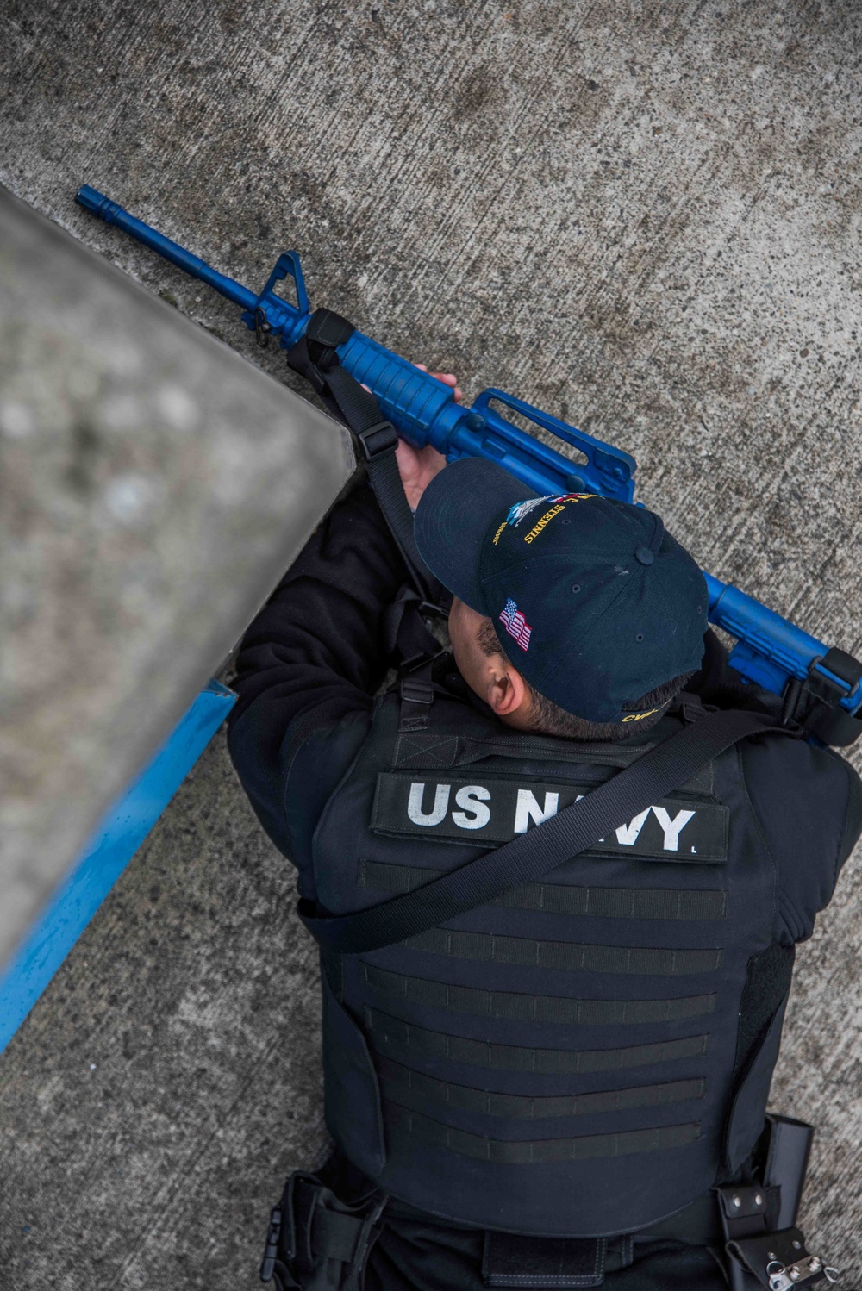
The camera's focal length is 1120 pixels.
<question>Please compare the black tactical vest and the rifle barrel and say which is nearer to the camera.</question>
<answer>The black tactical vest.</answer>
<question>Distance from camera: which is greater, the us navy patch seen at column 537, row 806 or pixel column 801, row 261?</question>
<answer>Pixel column 801, row 261.</answer>
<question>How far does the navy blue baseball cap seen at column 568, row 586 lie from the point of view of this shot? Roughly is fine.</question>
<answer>0.88 m.</answer>
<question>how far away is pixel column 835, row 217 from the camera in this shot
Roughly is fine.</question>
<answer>1.20 m.</answer>
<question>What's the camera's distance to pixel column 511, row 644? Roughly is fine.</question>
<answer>0.91 m.</answer>
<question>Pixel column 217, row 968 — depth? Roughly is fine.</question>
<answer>1.24 m.</answer>
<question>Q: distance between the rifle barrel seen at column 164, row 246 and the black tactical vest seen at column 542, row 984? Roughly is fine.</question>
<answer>0.79 m.</answer>
